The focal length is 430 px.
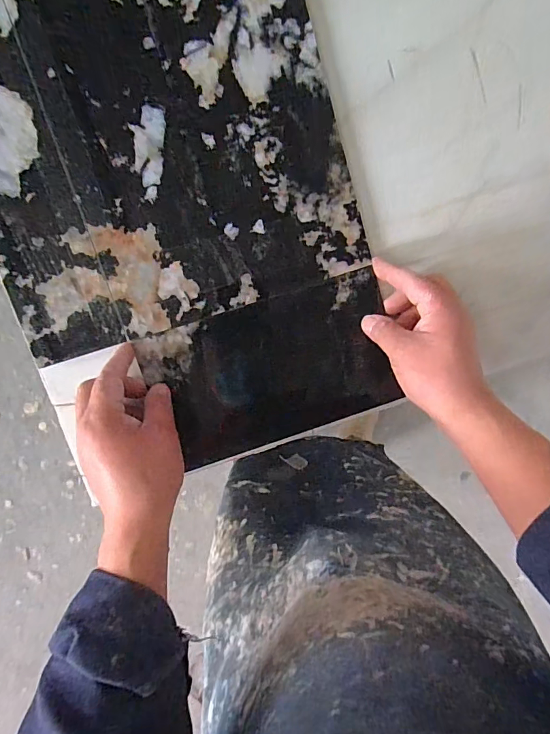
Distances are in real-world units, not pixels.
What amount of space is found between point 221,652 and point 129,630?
22.9cm

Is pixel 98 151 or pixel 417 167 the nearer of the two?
pixel 98 151

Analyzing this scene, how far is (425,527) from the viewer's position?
586 mm

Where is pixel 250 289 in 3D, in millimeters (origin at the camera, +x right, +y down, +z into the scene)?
(-22, -69, 382)

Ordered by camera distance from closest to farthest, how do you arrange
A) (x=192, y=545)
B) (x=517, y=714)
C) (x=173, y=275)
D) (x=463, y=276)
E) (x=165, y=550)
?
(x=517, y=714) < (x=165, y=550) < (x=173, y=275) < (x=463, y=276) < (x=192, y=545)

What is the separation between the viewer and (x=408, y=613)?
331mm

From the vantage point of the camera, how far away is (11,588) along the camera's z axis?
1.215m

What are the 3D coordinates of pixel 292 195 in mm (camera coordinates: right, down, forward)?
(15, -151, 375)

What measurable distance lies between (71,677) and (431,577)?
0.363 metres

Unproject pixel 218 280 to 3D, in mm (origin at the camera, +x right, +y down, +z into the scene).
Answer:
(-50, -76, 378)

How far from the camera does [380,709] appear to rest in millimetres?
223

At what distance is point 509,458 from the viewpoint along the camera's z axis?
1.000 ft

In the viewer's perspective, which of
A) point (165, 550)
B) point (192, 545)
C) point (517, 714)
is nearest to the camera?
point (517, 714)

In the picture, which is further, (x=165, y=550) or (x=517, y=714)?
(x=165, y=550)

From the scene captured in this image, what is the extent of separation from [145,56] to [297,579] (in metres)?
0.522

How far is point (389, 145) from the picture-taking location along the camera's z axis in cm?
39.0

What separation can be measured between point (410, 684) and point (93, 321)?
0.345m

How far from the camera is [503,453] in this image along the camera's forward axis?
0.307m

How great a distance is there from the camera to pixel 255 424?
1.308ft

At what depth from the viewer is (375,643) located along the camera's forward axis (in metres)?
0.285

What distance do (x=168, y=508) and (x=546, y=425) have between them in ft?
4.452

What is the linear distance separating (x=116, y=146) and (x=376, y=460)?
0.718 metres

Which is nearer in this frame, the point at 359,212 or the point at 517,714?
the point at 517,714
